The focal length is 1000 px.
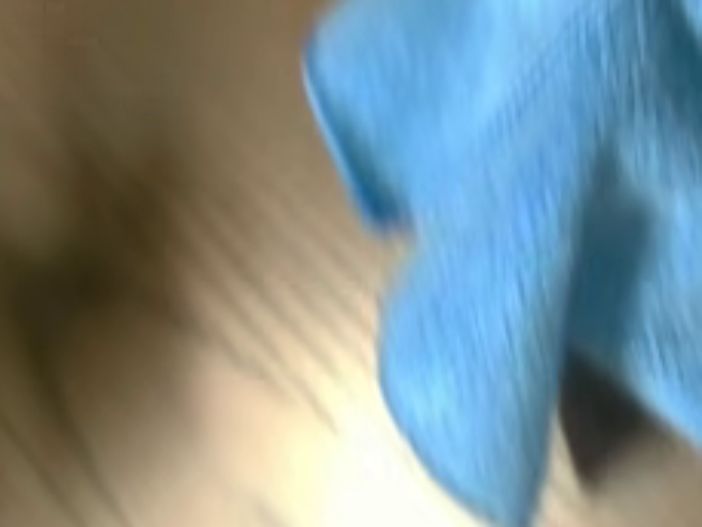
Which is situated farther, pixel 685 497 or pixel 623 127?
pixel 685 497

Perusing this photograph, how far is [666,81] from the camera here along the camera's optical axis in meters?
0.18

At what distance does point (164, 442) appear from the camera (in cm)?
30.8

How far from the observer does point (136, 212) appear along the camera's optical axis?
311mm

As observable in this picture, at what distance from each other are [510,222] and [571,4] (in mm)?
43

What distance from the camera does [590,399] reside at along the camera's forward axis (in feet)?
0.81

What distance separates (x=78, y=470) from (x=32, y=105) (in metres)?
0.11

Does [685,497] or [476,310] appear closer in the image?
[476,310]

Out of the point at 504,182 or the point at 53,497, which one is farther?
the point at 53,497

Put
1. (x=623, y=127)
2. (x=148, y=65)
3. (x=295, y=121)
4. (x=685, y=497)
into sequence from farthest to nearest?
(x=148, y=65)
(x=295, y=121)
(x=685, y=497)
(x=623, y=127)

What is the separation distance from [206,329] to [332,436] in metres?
0.05

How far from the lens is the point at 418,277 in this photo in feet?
0.65

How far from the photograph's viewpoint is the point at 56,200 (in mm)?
324

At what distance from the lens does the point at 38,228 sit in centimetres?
32.8

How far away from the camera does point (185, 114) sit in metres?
0.30

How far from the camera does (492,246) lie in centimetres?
18.7

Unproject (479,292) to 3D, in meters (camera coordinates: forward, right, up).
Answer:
(0.189, 0.025, -0.006)

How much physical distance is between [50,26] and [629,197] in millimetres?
201

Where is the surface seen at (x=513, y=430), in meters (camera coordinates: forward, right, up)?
(0.193, 0.032, -0.033)

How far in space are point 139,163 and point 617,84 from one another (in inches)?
6.60

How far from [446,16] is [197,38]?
10.4 cm

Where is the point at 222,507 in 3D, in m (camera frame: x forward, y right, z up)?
(0.298, -0.036, -0.071)

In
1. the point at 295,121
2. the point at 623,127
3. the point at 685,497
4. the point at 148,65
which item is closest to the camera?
the point at 623,127
